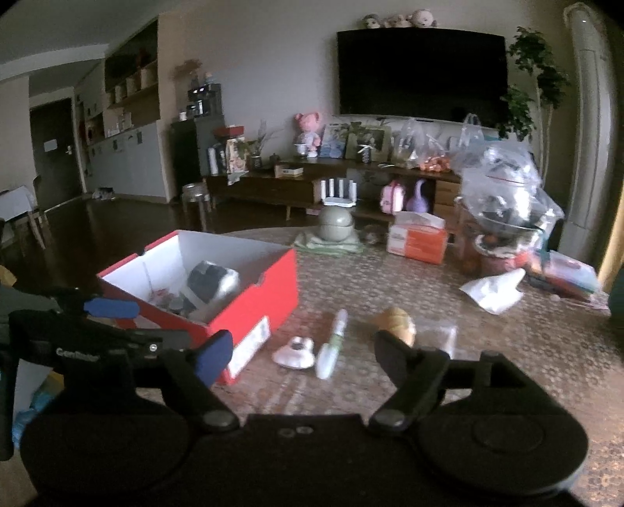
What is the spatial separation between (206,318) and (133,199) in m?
3.795

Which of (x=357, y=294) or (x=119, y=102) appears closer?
(x=357, y=294)

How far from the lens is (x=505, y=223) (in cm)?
46.2

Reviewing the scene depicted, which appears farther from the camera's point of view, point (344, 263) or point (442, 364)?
point (344, 263)

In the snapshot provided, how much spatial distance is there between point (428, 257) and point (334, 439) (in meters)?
0.613

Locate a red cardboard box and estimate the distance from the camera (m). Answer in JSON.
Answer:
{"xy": [249, 312], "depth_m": 0.361}

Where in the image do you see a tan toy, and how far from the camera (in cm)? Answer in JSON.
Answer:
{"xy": [396, 319], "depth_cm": 38.0}

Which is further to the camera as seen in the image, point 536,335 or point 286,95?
point 286,95

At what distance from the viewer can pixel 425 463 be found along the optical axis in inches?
1.62

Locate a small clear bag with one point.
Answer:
(439, 336)

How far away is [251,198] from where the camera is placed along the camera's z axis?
2.347 metres

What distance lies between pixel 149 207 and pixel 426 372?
3.516 metres

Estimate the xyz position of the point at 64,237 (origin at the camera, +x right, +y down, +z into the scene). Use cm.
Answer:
(-277.0, -32.7, 246.3)

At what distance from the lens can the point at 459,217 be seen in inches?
22.28

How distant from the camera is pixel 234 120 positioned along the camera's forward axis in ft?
8.099

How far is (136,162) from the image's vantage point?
2.975 meters

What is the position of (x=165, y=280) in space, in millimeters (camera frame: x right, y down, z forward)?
(-287, 30, 546)

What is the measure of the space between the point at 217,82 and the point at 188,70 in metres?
0.374

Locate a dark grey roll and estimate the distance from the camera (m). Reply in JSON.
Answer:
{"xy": [213, 281], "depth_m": 0.382}

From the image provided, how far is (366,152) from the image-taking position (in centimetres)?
185.1

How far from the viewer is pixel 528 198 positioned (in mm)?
417
